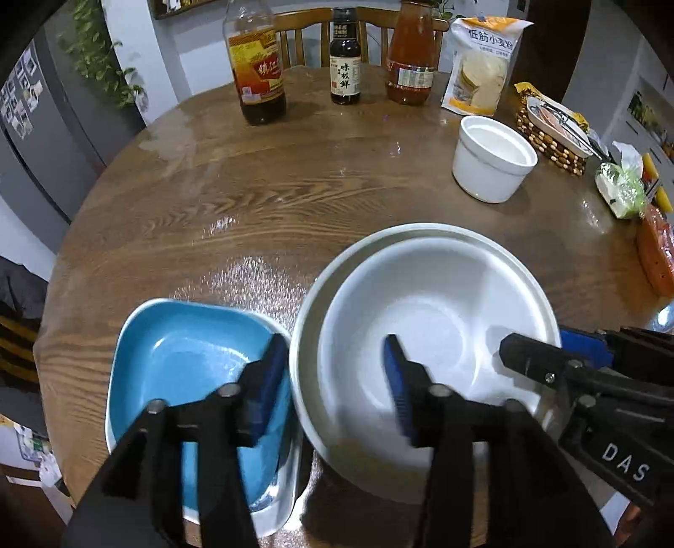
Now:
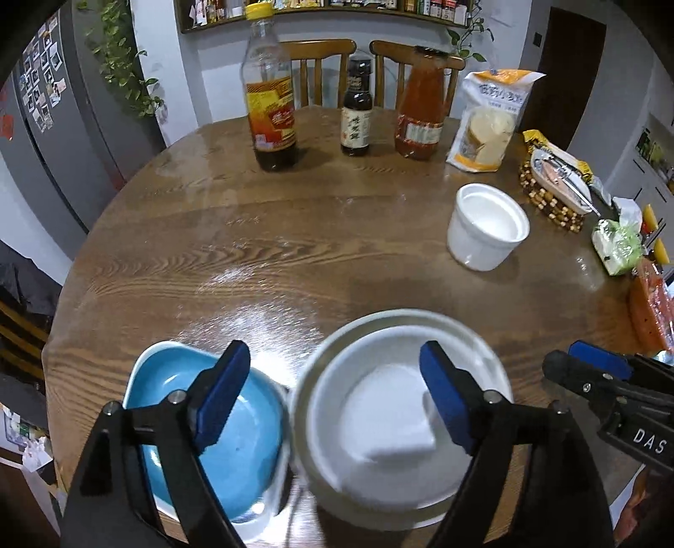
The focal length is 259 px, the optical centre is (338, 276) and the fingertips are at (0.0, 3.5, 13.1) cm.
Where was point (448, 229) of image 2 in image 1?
[454, 162]
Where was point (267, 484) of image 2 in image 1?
[282, 459]
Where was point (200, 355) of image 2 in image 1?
[190, 308]
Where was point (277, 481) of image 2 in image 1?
[294, 454]
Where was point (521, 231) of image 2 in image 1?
[529, 159]
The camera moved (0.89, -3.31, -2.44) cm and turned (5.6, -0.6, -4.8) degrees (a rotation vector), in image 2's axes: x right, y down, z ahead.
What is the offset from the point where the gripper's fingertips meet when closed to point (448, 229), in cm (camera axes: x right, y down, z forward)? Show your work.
Same point in image 1: (454, 162)
Lens distortion: too large to triangulate
Estimated depth ≈ 26.2 cm
Right of the camera ≈ 12.1 cm
Down from the camera ≈ -5.1 cm
Offset = (right, down, depth) - fingertips = (12.1, -5.1, 26.2) - (0.0, 3.5, 13.1) = (12.1, -8.6, 13.1) cm
Between the fingers? no
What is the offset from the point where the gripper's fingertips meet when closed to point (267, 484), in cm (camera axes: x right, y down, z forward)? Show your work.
Same point in image 1: (282, 459)
Lens distortion: too large to triangulate
Estimated depth ≈ 12.8 cm
Right of the camera ≈ -4.8 cm
Down from the camera ≈ 14.0 cm
Offset = (right, down, depth) - fingertips = (-4.8, 14.0, 12.8) - (0.0, 3.5, 13.1) = (-4.8, 10.5, -0.3) cm
Between the fingers? no
